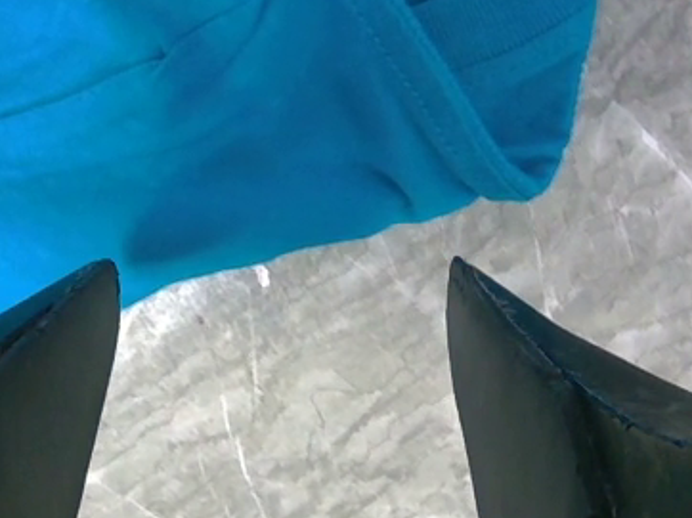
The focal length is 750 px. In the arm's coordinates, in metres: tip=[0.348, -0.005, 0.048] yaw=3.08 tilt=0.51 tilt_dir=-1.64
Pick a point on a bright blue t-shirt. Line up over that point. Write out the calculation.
Bright blue t-shirt: at (178, 6)
Going straight down, the gripper lands at: (283, 235)
Gap right in the image ≈ -0.020 m
Gap up in the image ≈ 0.051 m
Image right, in the arm's axes = (cos(yaw), sin(yaw)) = (cos(3.08), sin(3.08)) = (-0.998, 0.062)
Image up, in the arm's axes = (-sin(yaw), cos(yaw)) = (-0.062, -0.998)
Move = gap right * image right + gap up * image up = -0.020 * (-0.998, 0.062) + 0.051 * (-0.062, -0.998) = (0.017, -0.052) m
Target = tip + move = (0.348, -0.005) + (0.017, -0.052) = (0.365, -0.057) m
Distance to move = sqrt(0.017^2 + (-0.052)^2) = 0.055 m
Lined up already (within 0.02 m)? 0.055 >= 0.02, so no
